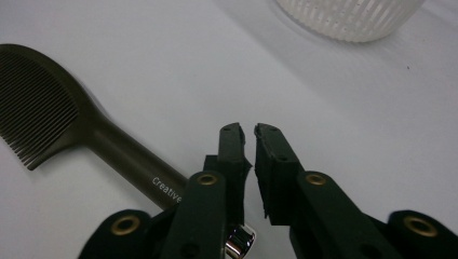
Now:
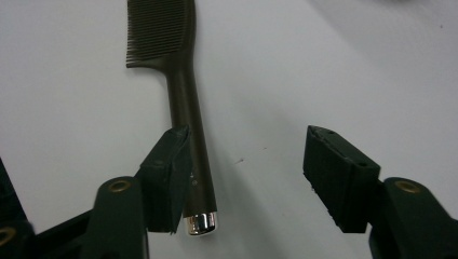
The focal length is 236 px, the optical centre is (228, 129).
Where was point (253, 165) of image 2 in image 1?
hidden
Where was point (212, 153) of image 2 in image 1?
hidden
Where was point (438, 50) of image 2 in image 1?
[408, 92]
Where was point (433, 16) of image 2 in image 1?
[397, 58]
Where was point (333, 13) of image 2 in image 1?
[290, 58]
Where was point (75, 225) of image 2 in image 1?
on the gripper
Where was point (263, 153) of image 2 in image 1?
hidden
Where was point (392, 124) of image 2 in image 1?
[368, 180]
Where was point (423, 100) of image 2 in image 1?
[402, 149]
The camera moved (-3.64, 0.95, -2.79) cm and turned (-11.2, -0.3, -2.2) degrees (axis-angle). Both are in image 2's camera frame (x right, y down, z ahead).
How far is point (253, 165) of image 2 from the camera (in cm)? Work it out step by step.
Match in image 1: hidden, so can't triangulate
Depth ~ 15.3 cm
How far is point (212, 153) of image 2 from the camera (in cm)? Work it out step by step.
Match in image 1: hidden, so can't triangulate
Depth ~ 15.4 cm
